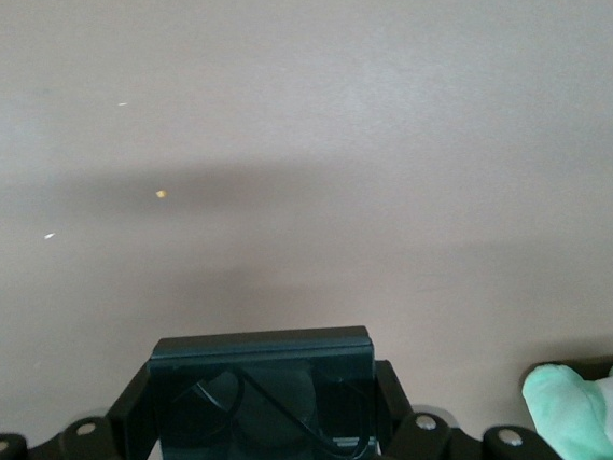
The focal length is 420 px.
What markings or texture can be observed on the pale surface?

The surface is mostly smooth and plain, with soft shadows and a few tiny scattered specks.

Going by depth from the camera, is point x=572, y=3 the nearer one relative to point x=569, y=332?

Yep

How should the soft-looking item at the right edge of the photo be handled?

It should be grasped gently, as it appears soft and may deform under pressure.

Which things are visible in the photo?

The photo shows a pale surface with a few tiny specks, dark gripper parts with a glossy panel, and part of a soft mint-green and white item.

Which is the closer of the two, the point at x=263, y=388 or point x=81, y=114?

The point at x=263, y=388

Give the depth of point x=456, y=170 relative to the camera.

27cm

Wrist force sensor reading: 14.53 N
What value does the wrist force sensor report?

14.53 N

